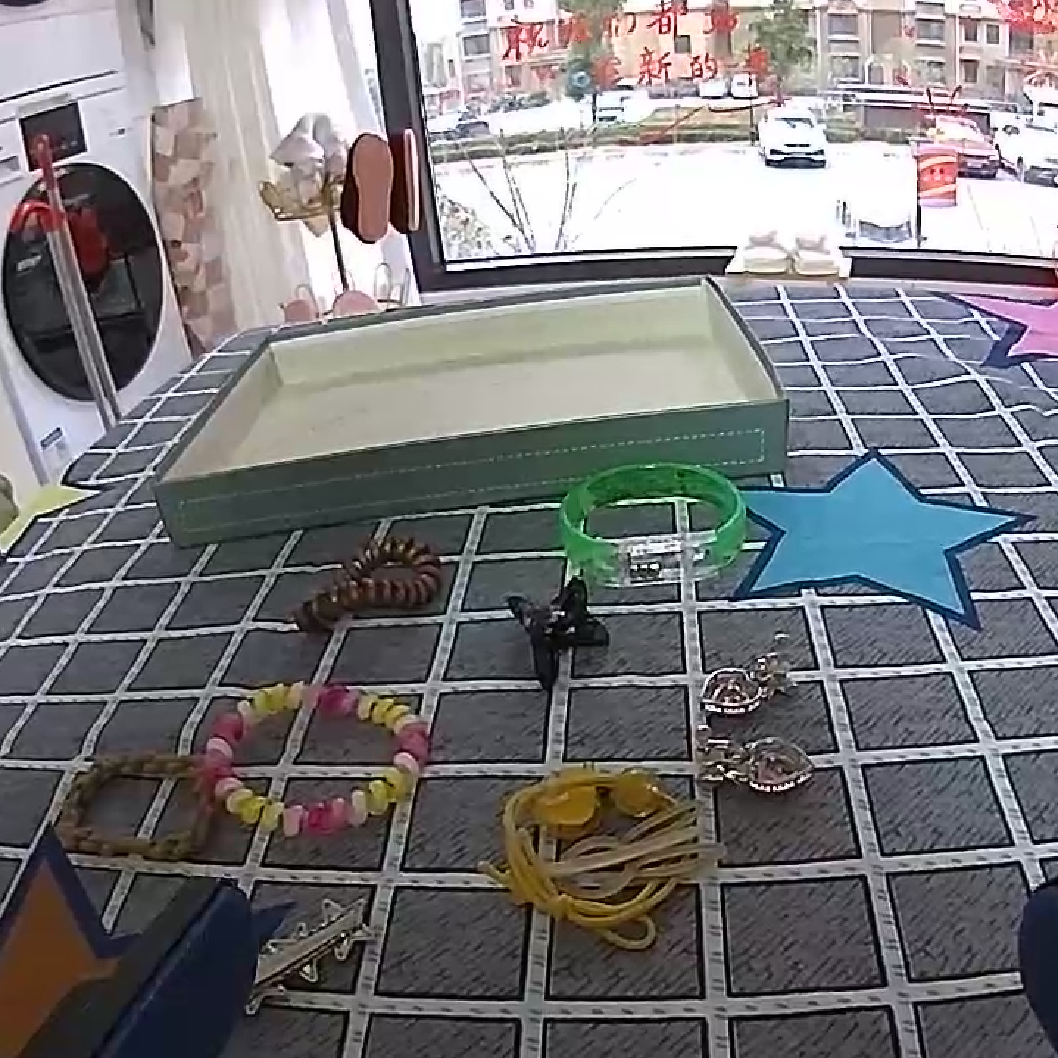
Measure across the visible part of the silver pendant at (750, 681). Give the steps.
Physical size ≈ 3.0 cm
Edge pixels: (702, 706), (786, 663)
Apparent size = √((786 − 702)² + (706 − 663)²) = 94 px
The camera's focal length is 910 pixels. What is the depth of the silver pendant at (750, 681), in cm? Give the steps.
Distance = focal length × physical size ÷ apparent size = 910 × 3.0 ÷ 94 = 29.0 cm
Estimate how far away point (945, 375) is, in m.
0.481
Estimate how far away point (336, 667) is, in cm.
31.1
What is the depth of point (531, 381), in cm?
50.0
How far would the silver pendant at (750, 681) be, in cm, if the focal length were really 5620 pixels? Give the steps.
Distance = focal length × physical size ÷ apparent size = 5620 × 3.0 ÷ 94 = 179.4 cm
